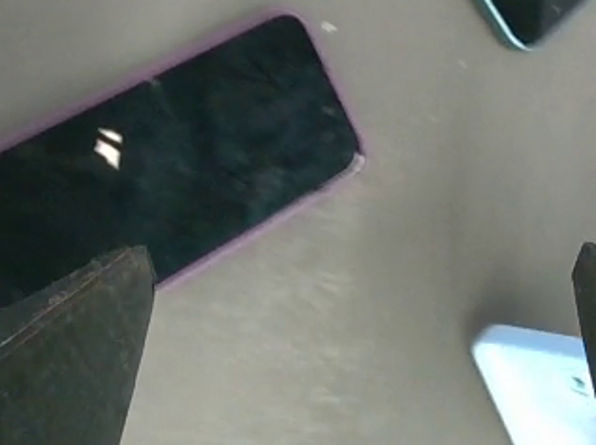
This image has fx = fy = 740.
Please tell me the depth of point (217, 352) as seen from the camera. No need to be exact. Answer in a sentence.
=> From the viewpoint of this photo, point (217, 352) is 0.29 m away.
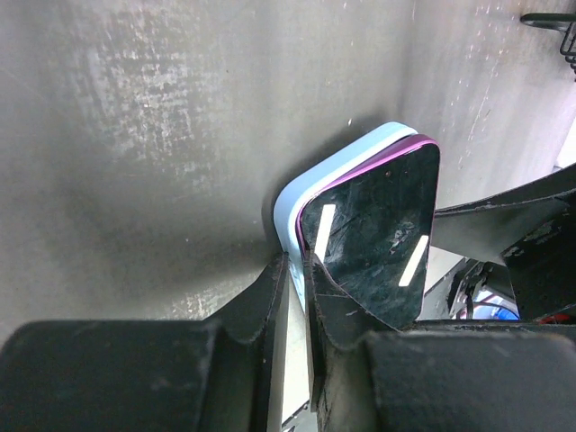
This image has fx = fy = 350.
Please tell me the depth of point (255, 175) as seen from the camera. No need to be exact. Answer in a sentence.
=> From the viewpoint of this photo, point (255, 175) is 0.12 m away.
